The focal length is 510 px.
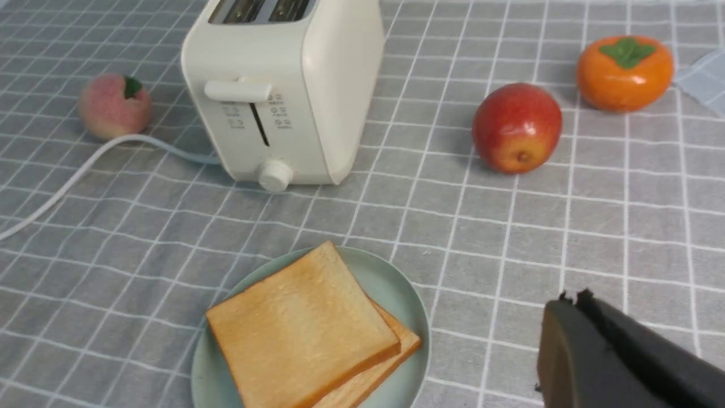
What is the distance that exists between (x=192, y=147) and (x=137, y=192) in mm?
81

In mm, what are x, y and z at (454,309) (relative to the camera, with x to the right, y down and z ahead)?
(66, 79, 420)

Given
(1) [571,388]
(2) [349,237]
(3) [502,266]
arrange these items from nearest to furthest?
1. (1) [571,388]
2. (3) [502,266]
3. (2) [349,237]

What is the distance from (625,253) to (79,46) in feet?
2.67

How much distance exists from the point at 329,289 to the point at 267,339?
0.193 ft

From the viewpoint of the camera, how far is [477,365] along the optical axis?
39.0cm

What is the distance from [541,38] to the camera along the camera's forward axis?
24.61 inches

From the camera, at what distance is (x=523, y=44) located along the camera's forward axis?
625 millimetres

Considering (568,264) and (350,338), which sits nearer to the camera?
(350,338)

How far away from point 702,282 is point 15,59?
3.154 feet

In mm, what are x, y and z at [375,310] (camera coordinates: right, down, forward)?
(1, 73, 389)

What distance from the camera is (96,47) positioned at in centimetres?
78.4

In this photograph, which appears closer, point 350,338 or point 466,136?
point 350,338

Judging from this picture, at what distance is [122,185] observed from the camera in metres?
0.58

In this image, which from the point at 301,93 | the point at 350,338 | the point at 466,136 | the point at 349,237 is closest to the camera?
the point at 350,338

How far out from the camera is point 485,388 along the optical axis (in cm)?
37.8

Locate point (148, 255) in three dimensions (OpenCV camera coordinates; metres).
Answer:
(-0.224, 0.042, 0.512)

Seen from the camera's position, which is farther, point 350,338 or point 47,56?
point 47,56

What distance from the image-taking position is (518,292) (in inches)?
16.65

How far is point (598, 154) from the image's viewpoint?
0.50m

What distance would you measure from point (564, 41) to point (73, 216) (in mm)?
594

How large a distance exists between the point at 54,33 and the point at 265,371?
0.77 m

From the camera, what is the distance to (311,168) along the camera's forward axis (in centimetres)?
47.9
